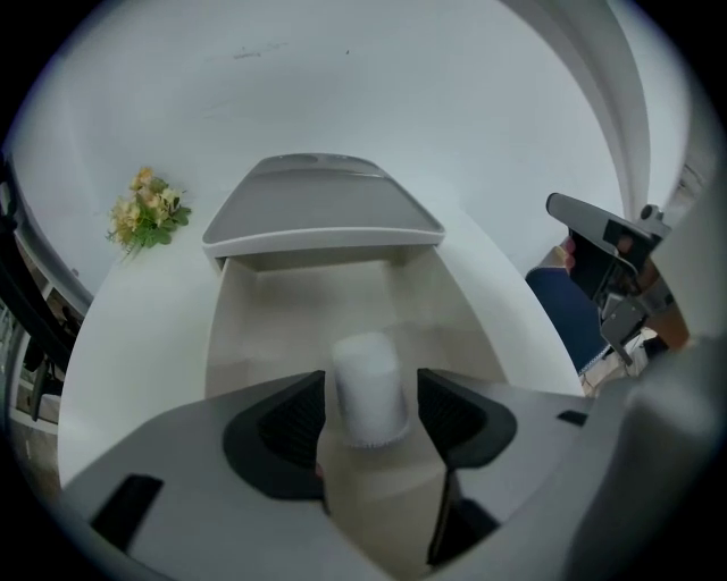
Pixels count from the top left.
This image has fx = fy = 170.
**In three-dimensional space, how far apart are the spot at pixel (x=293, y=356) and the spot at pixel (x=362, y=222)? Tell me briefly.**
About 124 mm.

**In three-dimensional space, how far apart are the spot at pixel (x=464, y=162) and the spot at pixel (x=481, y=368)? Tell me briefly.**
About 472 mm.

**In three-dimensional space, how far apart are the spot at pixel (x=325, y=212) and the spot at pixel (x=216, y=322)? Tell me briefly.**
About 109 mm.

